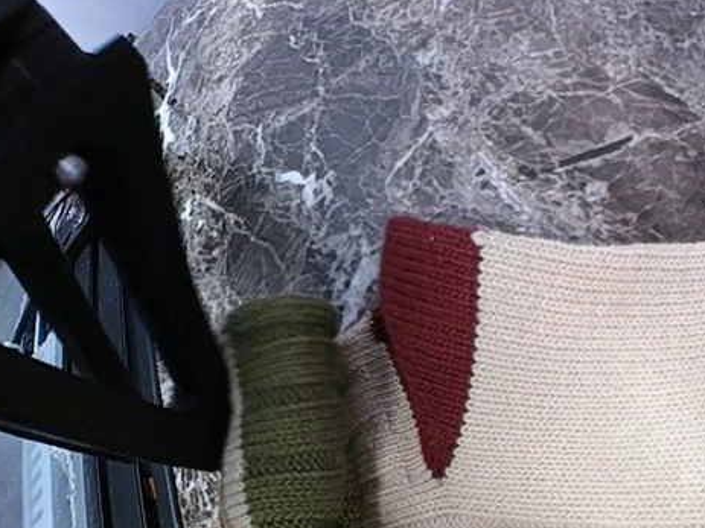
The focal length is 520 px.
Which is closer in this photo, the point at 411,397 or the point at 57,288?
the point at 411,397

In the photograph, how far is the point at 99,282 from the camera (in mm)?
238

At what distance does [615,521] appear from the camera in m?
0.07

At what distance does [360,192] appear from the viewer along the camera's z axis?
14.2 cm

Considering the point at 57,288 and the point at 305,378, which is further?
the point at 57,288

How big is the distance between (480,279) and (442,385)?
1.9 cm

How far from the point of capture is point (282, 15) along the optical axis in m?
0.22

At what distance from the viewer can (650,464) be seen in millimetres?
67

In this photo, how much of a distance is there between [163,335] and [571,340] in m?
0.07

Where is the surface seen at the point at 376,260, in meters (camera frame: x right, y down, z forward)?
(0.006, -0.001, 0.128)

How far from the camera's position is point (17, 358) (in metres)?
0.06

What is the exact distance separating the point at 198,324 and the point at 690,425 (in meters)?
0.09

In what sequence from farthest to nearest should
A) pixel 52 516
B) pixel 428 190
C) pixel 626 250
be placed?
pixel 52 516
pixel 428 190
pixel 626 250

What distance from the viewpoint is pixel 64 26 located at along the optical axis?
45.7 centimetres

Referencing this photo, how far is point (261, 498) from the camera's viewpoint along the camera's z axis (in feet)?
0.27

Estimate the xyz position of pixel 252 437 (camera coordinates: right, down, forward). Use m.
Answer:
(-0.017, 0.030, 0.087)

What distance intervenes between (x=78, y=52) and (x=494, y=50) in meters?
0.10

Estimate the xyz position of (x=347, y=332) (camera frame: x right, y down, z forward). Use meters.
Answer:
(-0.001, 0.016, 0.120)

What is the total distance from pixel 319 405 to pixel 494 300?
0.04 meters

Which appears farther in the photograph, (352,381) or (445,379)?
(352,381)

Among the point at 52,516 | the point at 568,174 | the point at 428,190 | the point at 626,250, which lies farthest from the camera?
the point at 52,516

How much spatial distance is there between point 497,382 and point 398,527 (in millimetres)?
33

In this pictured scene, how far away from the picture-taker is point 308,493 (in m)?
0.08
